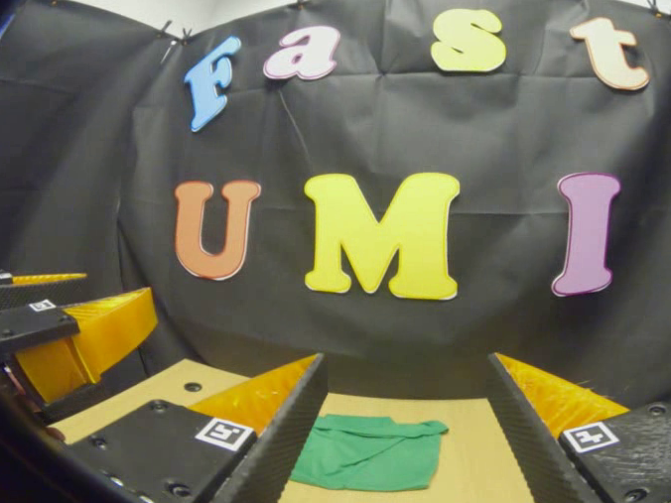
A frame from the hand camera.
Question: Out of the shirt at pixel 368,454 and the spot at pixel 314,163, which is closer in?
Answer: The shirt at pixel 368,454.

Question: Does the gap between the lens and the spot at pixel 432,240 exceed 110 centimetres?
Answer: No.

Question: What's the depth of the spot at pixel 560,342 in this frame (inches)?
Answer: 23.5 inches.

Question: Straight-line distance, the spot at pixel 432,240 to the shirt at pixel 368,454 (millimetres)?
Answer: 547 millimetres.

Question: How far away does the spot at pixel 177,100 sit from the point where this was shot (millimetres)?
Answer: 887 millimetres.

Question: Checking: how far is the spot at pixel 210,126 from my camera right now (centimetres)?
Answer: 84.1 centimetres.

